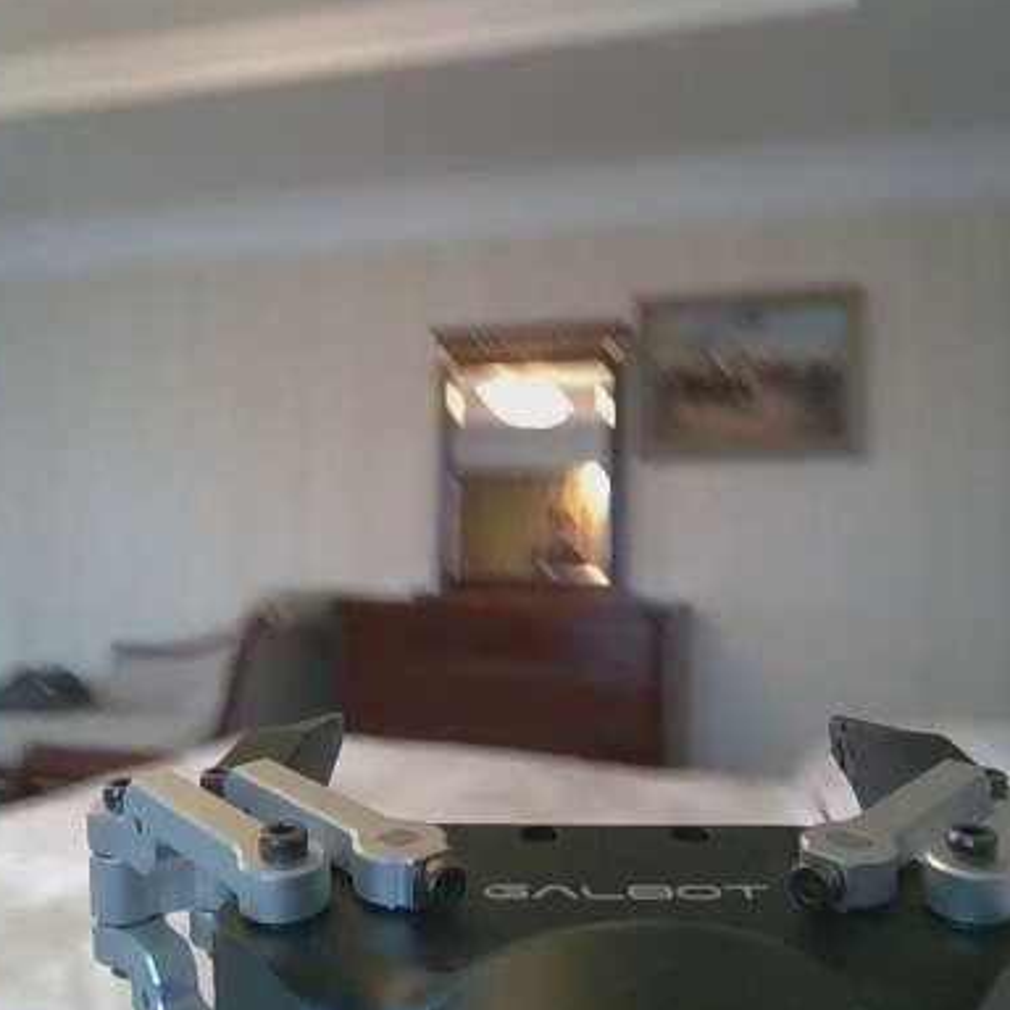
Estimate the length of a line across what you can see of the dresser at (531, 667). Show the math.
Actual span ≈ 110.9 cm
Opposite edges: (339, 647), (679, 684)
Span in the image = √((679 − 339)² + (684 − 647)²) = 342 px
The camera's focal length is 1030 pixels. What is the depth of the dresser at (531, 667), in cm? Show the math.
Depth = focal length × actual span / span in the image = 1030 × 110.9 / 342 = 334.0 cm
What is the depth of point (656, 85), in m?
3.047
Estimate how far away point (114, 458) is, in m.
4.140
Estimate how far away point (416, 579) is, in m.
3.751
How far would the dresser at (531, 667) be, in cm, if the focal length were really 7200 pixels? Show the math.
Depth = focal length × actual span / span in the image = 7200 × 110.9 / 342 = 2334.7 cm
